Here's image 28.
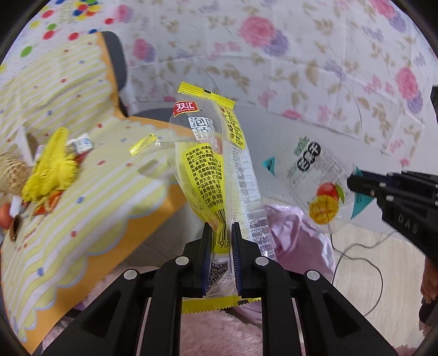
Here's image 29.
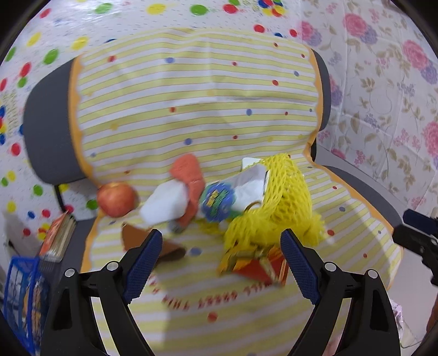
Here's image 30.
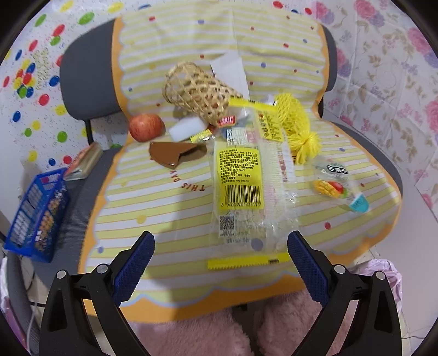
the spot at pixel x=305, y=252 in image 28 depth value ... 38 centimetres
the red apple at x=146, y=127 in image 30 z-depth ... 33 centimetres
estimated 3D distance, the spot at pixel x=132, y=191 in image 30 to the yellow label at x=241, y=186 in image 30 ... 17 centimetres
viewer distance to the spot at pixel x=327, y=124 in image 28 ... 44 centimetres
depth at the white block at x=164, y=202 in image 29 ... 25 centimetres
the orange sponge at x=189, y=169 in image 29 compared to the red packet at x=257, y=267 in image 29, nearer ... the red packet
